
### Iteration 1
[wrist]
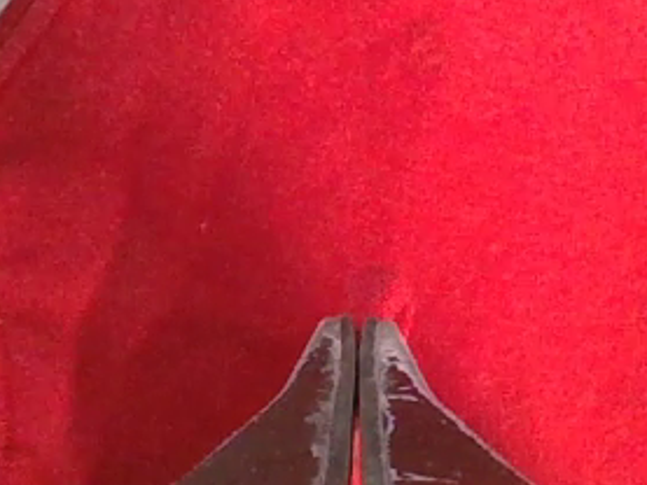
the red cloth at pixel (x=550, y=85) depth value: 0.244 metres

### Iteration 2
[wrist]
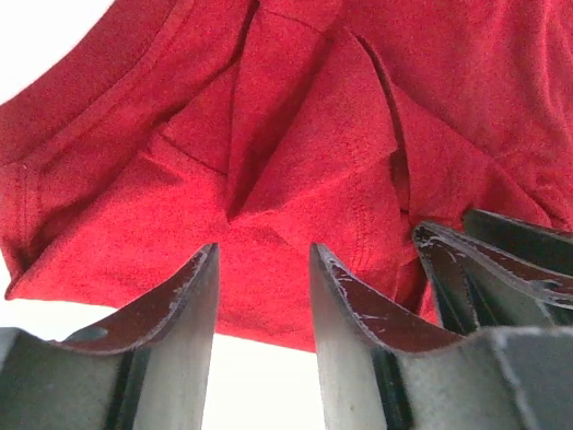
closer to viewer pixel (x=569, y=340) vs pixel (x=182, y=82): pixel (x=569, y=340)
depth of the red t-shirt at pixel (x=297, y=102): 0.180 metres

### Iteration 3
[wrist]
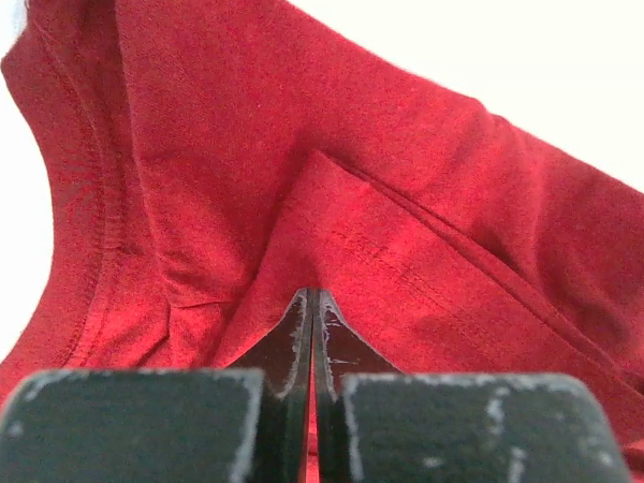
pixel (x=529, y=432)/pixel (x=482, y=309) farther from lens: pixel (x=482, y=309)
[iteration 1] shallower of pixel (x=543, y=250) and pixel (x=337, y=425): pixel (x=337, y=425)
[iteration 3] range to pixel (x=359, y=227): 0.144 metres

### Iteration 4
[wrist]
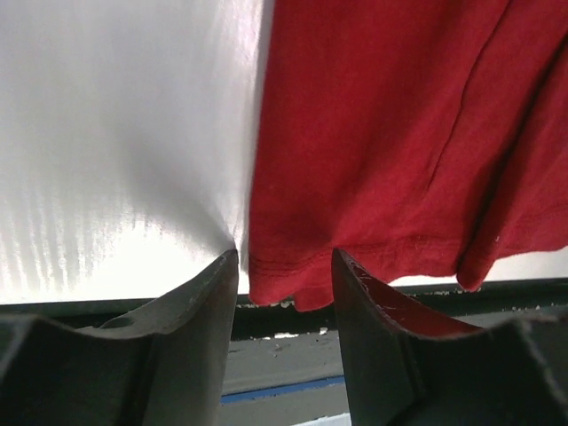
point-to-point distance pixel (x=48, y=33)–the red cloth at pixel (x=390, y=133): 0.109 metres
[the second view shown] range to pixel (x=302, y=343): 0.237 metres
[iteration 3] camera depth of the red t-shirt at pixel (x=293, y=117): 0.137 metres
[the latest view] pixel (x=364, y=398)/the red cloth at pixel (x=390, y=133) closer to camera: pixel (x=364, y=398)
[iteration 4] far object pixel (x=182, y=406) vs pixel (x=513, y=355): pixel (x=182, y=406)
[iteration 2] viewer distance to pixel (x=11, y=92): 0.147 metres
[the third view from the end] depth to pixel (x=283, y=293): 0.217 metres
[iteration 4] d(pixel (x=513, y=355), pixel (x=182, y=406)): 0.066 metres
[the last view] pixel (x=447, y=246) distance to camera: 0.188 metres
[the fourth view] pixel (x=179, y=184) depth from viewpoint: 0.122 metres
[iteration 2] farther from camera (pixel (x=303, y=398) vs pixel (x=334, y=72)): pixel (x=303, y=398)
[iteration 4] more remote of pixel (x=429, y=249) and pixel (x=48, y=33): pixel (x=429, y=249)
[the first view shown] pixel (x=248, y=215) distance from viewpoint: 0.238 metres
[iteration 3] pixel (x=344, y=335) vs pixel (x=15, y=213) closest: pixel (x=344, y=335)
